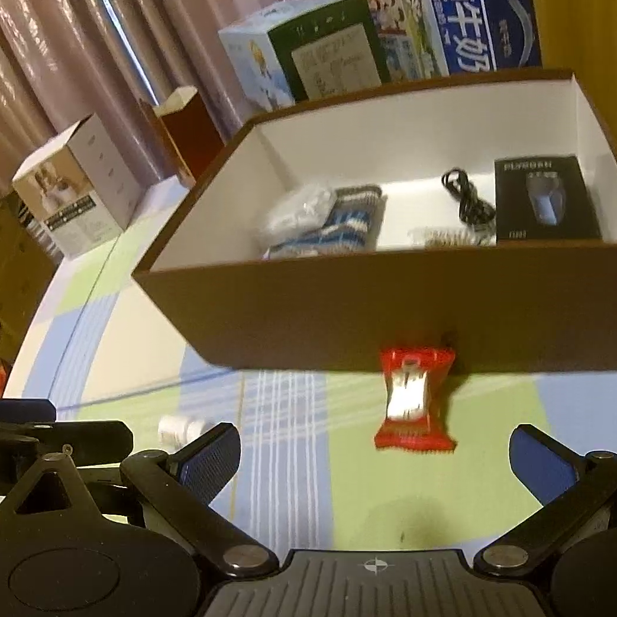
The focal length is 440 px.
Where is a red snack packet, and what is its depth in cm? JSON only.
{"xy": [413, 374], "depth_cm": 27.8}
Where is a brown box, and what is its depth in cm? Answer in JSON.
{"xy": [548, 304], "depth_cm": 23.0}
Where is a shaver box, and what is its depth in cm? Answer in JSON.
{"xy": [542, 197], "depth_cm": 32.6}
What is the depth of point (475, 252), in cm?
21.2
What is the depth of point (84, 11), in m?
0.920
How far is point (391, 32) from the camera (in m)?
0.540
